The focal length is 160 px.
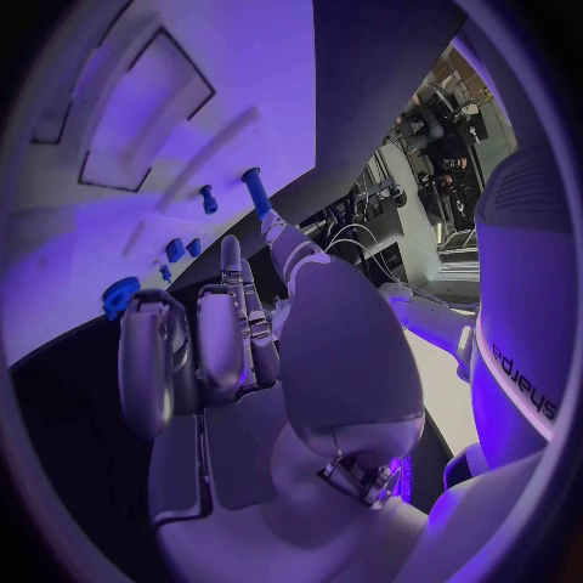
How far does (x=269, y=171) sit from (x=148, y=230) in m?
0.14

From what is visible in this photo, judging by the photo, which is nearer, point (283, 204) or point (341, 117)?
point (341, 117)

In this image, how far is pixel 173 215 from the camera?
133mm

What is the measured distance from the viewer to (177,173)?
0.10 metres

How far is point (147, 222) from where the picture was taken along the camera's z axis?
11.6 cm

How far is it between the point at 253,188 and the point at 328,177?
0.819 feet

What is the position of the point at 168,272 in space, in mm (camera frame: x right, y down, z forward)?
(-176, -22, 203)

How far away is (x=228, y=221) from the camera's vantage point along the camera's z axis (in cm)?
23.9

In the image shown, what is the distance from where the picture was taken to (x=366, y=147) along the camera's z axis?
251 millimetres

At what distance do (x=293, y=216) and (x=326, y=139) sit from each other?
1.007ft

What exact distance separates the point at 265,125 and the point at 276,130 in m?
0.02

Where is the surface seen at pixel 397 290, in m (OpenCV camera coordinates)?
(0.332, -0.001, 0.426)

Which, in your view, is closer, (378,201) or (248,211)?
(248,211)

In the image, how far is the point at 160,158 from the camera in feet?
0.24

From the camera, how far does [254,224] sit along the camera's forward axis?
0.35 metres

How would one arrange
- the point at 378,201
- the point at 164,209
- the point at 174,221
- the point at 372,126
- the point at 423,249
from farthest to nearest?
the point at 423,249
the point at 378,201
the point at 372,126
the point at 174,221
the point at 164,209

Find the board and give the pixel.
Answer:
[243, 50]

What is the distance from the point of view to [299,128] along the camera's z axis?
0.13 metres
